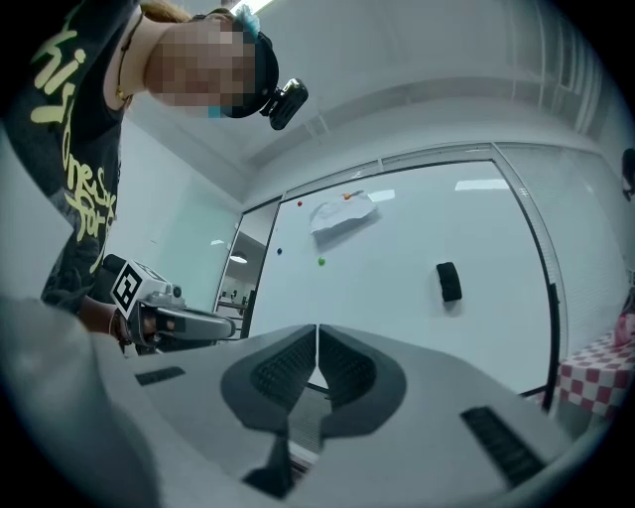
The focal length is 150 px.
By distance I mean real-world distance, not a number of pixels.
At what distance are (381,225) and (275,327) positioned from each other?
0.58 meters

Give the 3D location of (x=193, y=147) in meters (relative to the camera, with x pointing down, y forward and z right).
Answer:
(-1.353, 1.370, -1.577)

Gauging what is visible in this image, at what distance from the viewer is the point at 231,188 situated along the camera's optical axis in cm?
192.9

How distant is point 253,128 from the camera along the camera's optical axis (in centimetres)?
160.8

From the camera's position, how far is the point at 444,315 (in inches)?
12.86

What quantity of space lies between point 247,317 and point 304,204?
647 millimetres

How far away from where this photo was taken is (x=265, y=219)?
212.2cm

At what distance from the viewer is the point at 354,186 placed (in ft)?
2.28

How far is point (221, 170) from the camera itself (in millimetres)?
1775

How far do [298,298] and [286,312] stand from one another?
75mm

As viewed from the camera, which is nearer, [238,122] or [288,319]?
[288,319]

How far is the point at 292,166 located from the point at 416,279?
6.431ft

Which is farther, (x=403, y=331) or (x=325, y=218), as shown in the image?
(x=325, y=218)

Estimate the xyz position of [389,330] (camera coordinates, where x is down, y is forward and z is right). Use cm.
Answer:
(22.8, 38.2, 21.1)

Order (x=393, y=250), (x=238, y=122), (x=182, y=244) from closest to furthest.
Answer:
(x=393, y=250) → (x=182, y=244) → (x=238, y=122)

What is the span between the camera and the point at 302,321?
517 mm

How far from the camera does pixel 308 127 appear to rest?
5.048 ft

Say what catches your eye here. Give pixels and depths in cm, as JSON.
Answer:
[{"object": "eraser", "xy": [447, 282], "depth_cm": 33.1}]
